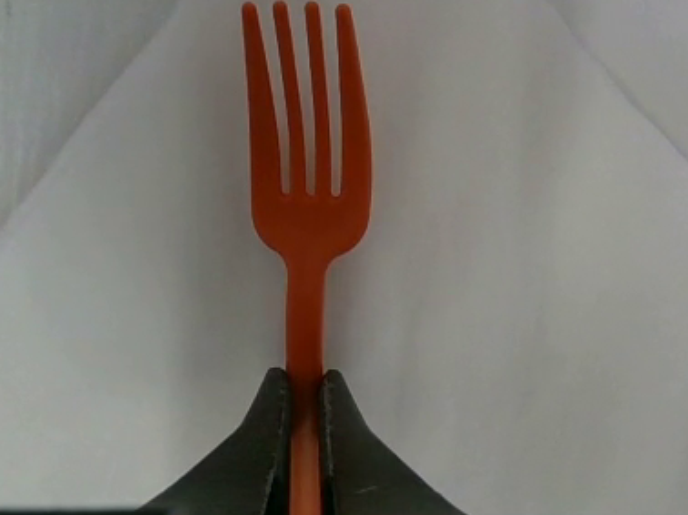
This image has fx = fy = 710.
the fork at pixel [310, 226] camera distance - 5.6 inches
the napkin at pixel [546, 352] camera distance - 6.3 inches
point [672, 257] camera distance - 6.1 inches
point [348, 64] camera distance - 5.4 inches
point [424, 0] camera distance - 5.5 inches
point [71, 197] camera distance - 5.8 inches
